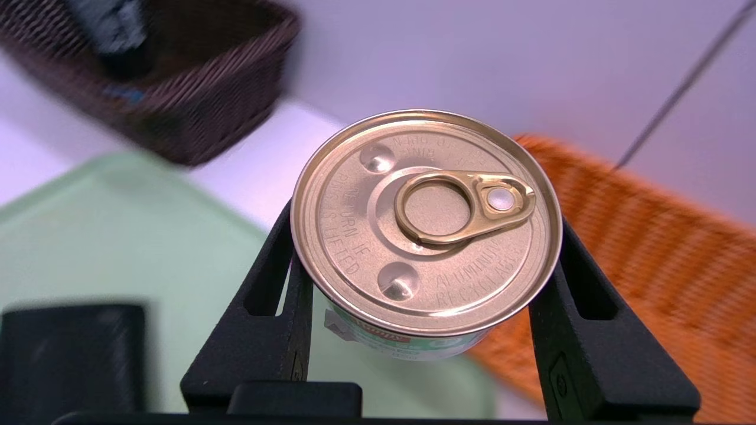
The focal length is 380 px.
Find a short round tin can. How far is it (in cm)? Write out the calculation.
Location: (426, 216)
Edges: (312, 276), (548, 181)
Size in pixels = sqrt((548 - 312)^2 + (276 - 181)^2) = 254 px
True size ≈ 6.5 cm
Depth = focal length * true size / size in pixels = 380 * 6.5 / 254 = 9.7 cm
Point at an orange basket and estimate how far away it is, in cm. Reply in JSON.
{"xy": [673, 254], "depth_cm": 28.9}
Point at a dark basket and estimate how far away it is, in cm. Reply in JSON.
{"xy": [190, 108], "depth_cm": 28.6}
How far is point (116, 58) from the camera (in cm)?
38.9
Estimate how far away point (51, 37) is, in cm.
41.1
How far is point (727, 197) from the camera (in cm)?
26.8
